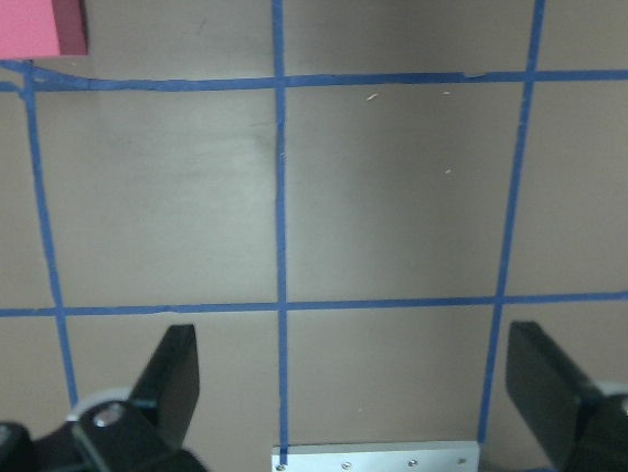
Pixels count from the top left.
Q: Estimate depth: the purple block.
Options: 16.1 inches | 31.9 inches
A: 16.1 inches
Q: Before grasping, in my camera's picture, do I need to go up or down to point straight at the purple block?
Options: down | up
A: up
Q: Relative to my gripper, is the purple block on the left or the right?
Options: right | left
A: left
